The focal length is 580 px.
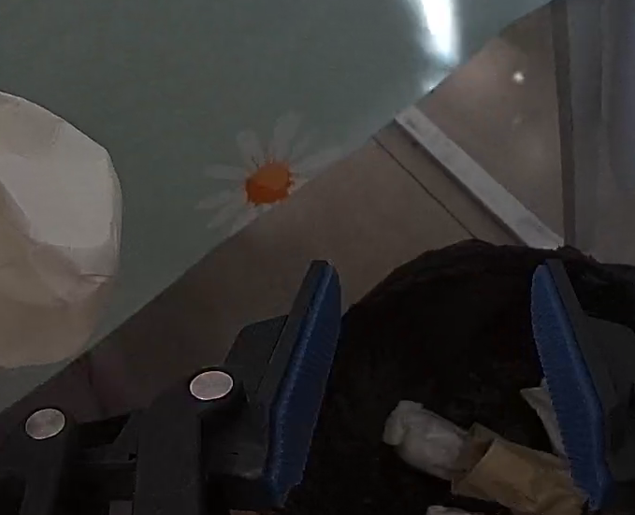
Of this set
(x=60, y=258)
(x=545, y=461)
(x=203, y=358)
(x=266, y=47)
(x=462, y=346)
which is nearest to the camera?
(x=60, y=258)

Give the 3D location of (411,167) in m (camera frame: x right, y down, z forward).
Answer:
(0.152, -0.145, 0.913)

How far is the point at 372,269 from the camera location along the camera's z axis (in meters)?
0.858

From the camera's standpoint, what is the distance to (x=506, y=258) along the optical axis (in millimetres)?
315

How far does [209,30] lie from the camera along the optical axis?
186 mm

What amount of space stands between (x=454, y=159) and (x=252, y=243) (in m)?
0.356

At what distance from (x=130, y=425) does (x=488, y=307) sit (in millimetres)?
309

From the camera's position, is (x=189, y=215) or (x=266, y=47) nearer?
(x=266, y=47)

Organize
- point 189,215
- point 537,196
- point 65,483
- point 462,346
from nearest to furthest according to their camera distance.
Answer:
point 65,483 → point 189,215 → point 462,346 → point 537,196

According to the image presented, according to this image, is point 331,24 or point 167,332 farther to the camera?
point 167,332

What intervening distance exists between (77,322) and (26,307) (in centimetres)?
1.1

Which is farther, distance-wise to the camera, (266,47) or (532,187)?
(532,187)

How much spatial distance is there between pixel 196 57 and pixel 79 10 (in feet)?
0.159

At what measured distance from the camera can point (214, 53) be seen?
0.194m

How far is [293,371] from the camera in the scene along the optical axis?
3.67 inches

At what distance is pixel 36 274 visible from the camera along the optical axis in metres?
0.099

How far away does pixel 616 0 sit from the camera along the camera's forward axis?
31.6 centimetres

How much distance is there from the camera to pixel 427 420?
40.7 cm

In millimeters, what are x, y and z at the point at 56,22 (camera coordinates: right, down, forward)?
(-84, -67, 155)

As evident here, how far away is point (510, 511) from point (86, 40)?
0.378 m

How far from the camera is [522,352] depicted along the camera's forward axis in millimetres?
406

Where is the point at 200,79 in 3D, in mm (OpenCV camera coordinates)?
(-44, -62, 200)

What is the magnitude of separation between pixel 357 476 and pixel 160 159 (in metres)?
0.275
